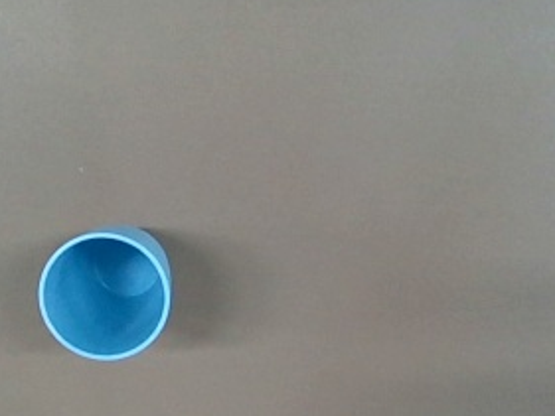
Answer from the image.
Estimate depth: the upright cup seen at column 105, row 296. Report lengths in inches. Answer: About 20.8 inches.
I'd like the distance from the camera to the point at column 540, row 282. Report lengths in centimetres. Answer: About 57.0 centimetres.
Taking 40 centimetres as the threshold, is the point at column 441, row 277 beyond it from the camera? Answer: Yes.
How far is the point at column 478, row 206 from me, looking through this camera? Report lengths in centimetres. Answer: About 56.1 centimetres.
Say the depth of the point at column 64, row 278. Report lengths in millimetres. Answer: About 480 millimetres.
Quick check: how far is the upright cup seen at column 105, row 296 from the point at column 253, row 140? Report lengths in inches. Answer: About 6.0 inches.
